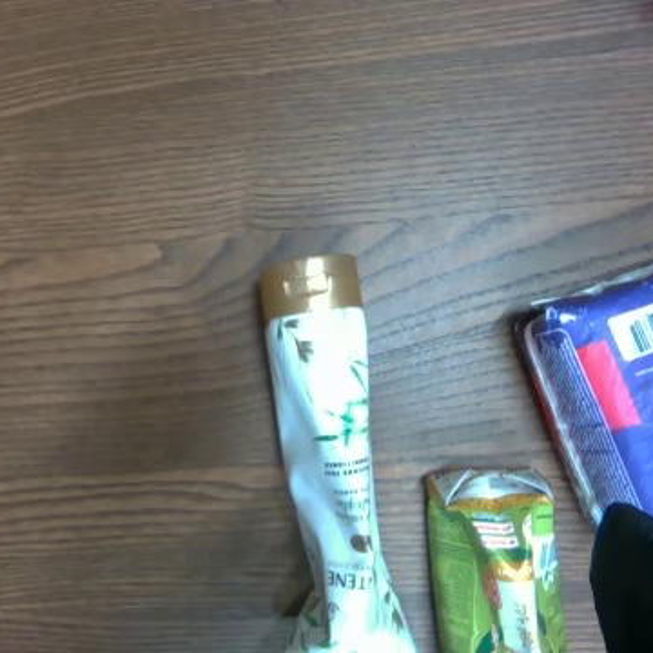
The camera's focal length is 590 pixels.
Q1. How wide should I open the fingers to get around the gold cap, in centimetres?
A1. Close to 2.5 cm.

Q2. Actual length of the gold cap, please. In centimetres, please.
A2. Maybe 4.6 cm.

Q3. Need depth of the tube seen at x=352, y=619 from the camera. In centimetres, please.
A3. The camera is 24.8 cm from the tube seen at x=352, y=619.

